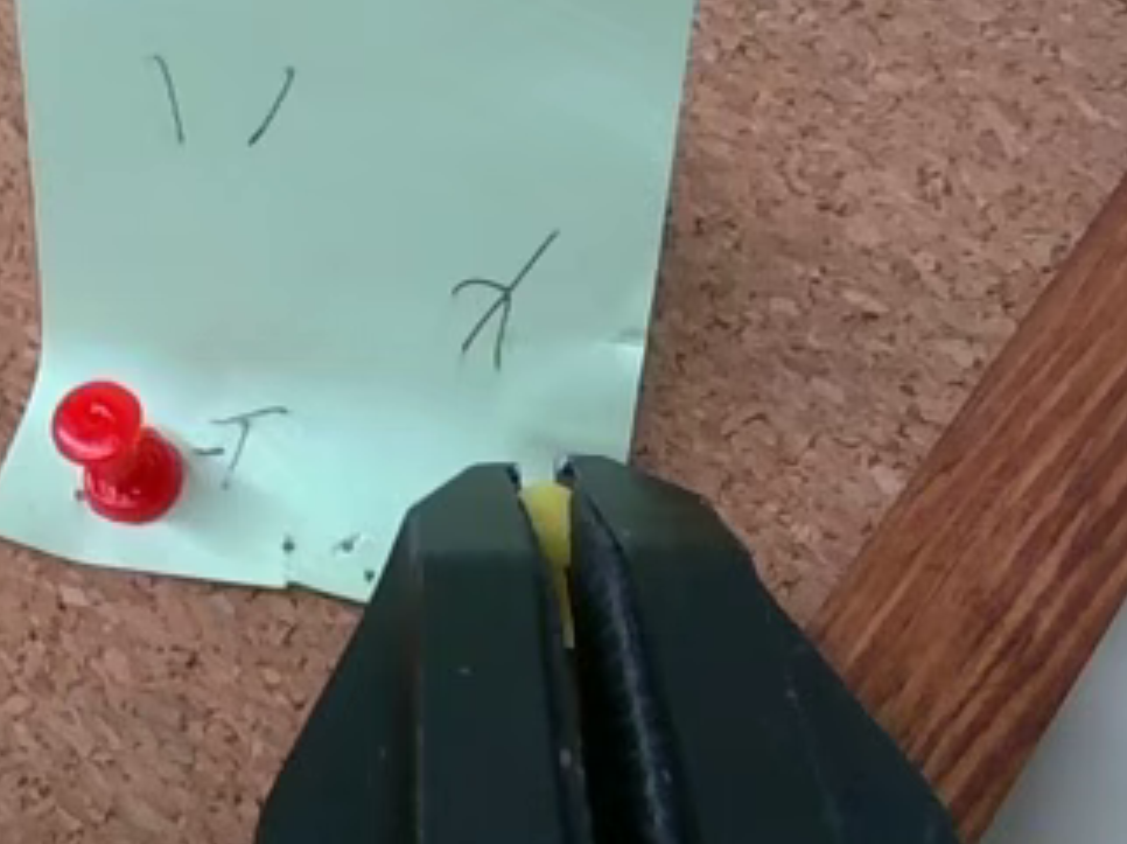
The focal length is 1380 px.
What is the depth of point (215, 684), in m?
0.106
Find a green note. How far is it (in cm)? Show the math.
Location: (348, 103)
Endpoints: (25, 85), (679, 110)
Apparent size = √((679 − 25)² + (110 − 85)²) = 654 px
Real size ≈ 4.9 cm
Depth = focal length × real size ÷ apparent size = 1380 × 4.9 ÷ 654 = 10.3 cm
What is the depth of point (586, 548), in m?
0.090
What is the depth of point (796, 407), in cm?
11.6
